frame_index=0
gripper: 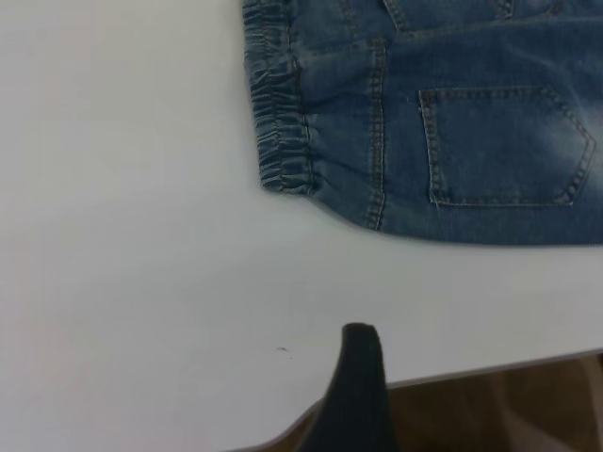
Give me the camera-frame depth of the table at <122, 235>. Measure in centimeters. 44
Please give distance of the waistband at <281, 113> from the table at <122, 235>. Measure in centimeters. 16
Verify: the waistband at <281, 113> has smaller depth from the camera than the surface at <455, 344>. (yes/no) no
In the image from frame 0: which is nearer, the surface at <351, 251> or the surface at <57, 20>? surface at <351, 251>
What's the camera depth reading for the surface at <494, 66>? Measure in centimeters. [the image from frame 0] 49
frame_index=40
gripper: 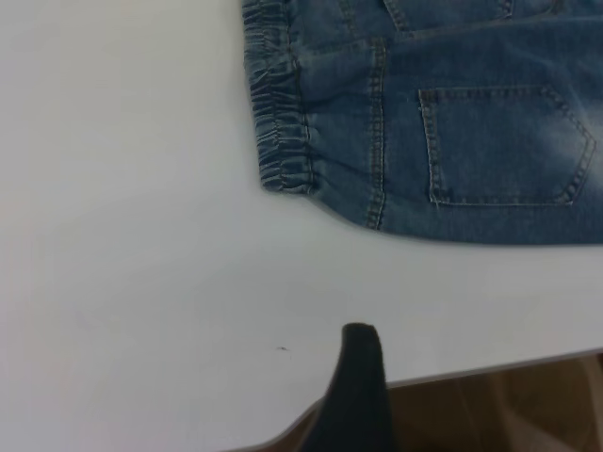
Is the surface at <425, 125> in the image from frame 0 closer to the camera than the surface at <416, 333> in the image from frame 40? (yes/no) no
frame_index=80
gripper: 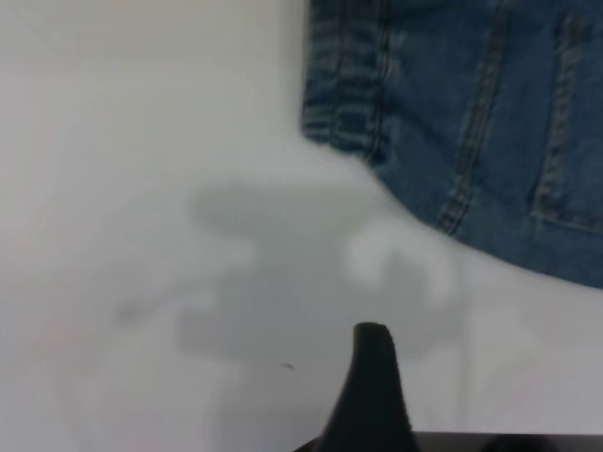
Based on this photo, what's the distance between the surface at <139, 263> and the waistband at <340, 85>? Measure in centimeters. 14
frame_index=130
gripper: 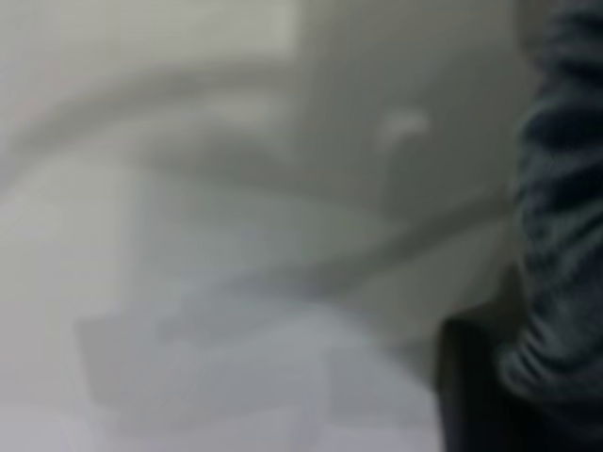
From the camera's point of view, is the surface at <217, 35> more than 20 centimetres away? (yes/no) no
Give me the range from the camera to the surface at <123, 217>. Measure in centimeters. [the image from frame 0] 45
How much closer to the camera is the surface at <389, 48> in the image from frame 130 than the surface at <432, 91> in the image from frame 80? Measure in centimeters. 19
